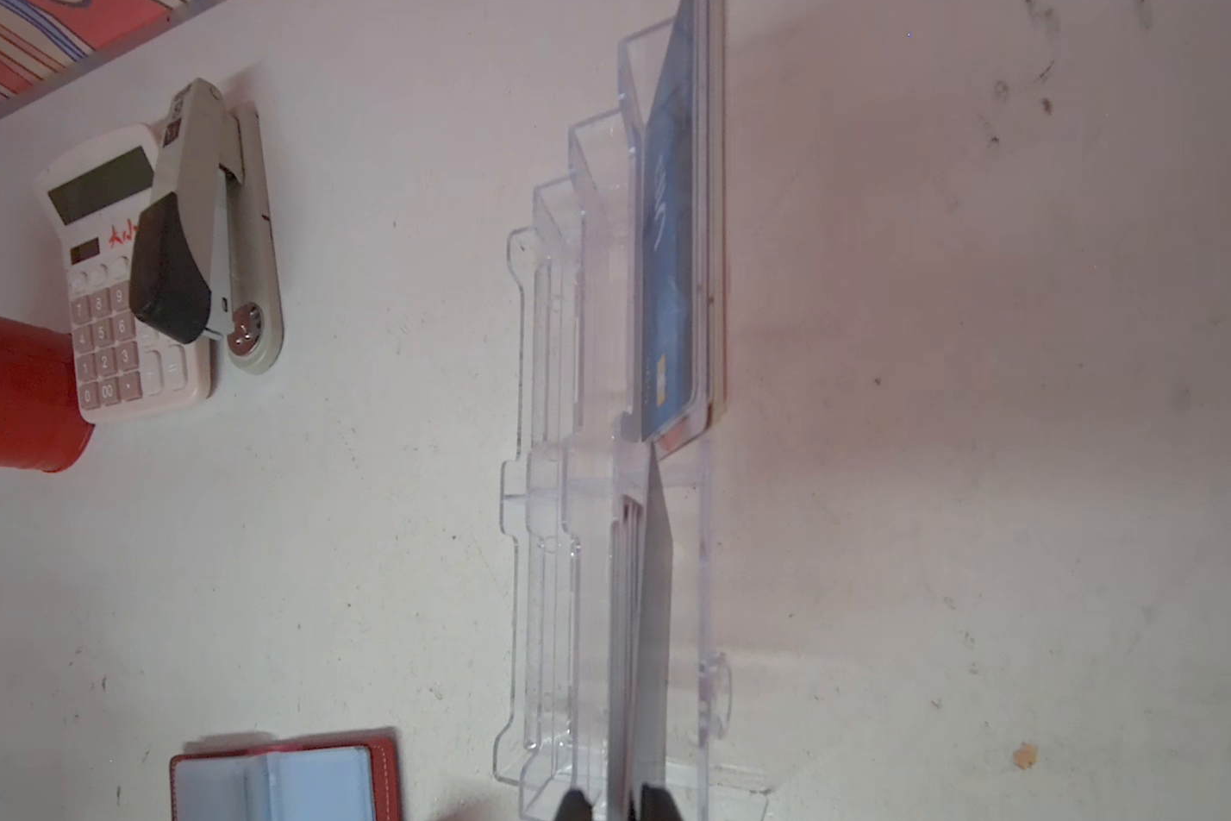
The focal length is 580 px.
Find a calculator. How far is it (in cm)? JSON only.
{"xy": [143, 376], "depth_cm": 34.7}
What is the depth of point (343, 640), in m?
0.293
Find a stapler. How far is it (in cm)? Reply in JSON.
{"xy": [201, 261], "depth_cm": 29.9}
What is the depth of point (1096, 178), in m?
0.184
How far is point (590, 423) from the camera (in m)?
0.249
